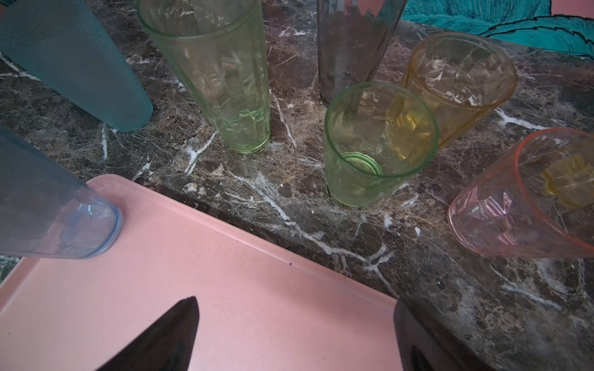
If I poke the frosted tumbler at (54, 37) on its left side, will it slide toward the centre of the photo?
(A) no (B) yes
B
Which way, left or right, should you tell someone standing behind the camera and facing the same way to turn so the frosted tumbler is straight ahead?
(A) right (B) left
B
